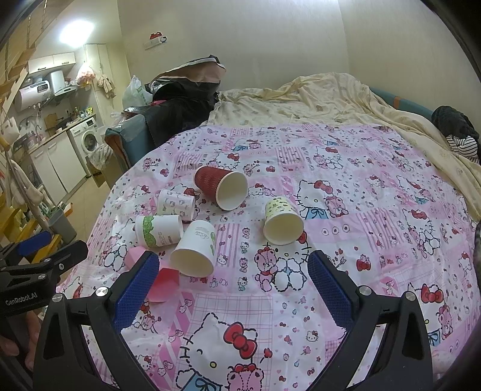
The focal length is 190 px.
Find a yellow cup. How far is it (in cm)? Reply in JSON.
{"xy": [282, 221], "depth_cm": 29.8}
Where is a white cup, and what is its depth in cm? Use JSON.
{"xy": [197, 247], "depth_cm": 25.8}
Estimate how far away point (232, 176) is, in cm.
37.9
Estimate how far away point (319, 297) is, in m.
0.227
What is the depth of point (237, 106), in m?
1.193
